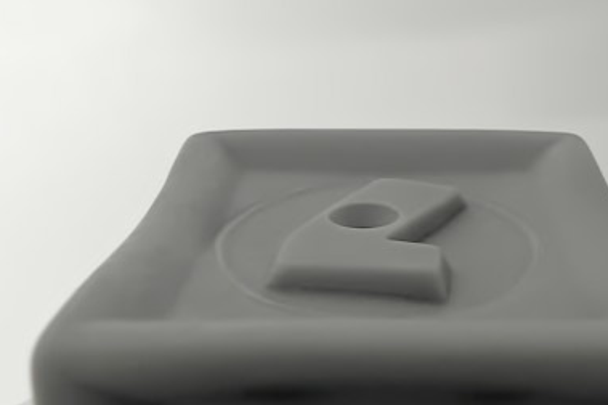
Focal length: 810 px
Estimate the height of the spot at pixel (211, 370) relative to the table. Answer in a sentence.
Relative to the table, the height of the spot at pixel (211, 370) is 159 millimeters.

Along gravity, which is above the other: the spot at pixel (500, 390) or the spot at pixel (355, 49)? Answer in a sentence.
The one that's higher is the spot at pixel (500, 390).

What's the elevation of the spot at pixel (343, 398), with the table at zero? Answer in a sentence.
Relative to the table, the height of the spot at pixel (343, 398) is 158 millimeters.

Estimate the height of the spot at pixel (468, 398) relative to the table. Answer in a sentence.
The spot at pixel (468, 398) is 158 millimeters above the table.

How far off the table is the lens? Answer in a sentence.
The lens's height over the table is 218 millimeters.

